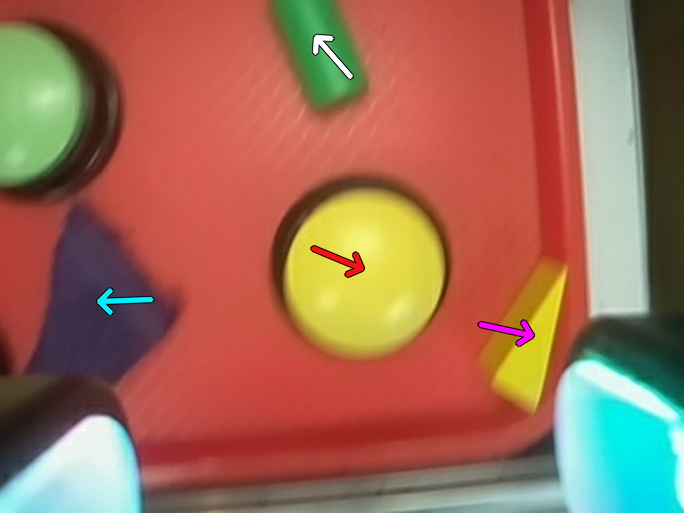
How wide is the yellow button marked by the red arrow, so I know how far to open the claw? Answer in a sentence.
To fit around the yellow button marked by the red arrow, the fingers should spread 79 mm.
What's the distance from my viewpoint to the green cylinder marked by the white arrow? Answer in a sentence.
The green cylinder marked by the white arrow sits 252 mm from the camera.
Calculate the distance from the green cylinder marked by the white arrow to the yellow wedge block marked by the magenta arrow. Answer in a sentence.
The straight-line distance between the green cylinder marked by the white arrow and the yellow wedge block marked by the magenta arrow is 168 mm.
